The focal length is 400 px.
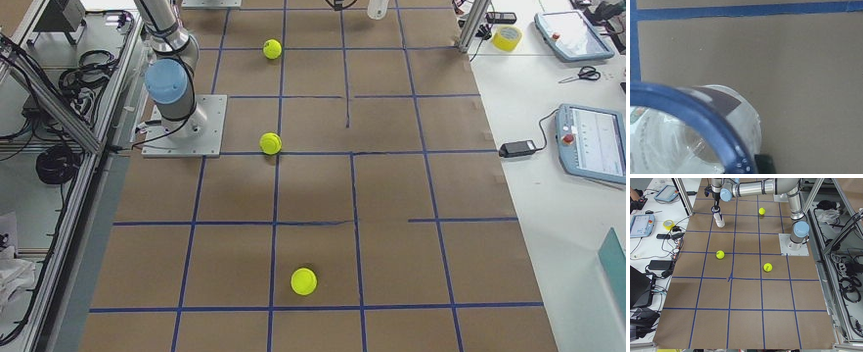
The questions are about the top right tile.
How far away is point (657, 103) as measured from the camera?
13.5cm

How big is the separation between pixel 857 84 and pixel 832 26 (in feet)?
0.19

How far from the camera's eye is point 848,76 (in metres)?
0.37

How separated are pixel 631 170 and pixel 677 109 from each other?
58 mm

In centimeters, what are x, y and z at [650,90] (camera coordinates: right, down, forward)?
(-3.3, 0.1, 13.5)

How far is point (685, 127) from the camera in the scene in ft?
0.72

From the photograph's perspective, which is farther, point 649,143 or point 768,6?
point 768,6

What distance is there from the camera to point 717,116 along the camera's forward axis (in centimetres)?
13.7

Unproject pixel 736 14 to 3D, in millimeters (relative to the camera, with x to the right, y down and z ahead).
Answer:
(-9, -65, 356)

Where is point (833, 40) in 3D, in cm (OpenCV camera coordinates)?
(7.9, -4.3, 36.7)

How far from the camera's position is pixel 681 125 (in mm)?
218

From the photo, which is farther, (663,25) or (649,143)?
(663,25)

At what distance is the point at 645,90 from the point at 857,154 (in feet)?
0.94

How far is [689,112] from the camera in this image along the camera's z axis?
0.444 feet

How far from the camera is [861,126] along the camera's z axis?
1.236 feet

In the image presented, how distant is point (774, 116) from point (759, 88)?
0.096ft

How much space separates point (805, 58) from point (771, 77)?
0.04 metres

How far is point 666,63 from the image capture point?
354 millimetres

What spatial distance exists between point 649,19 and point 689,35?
3.8 cm

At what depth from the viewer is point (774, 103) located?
1.203 feet
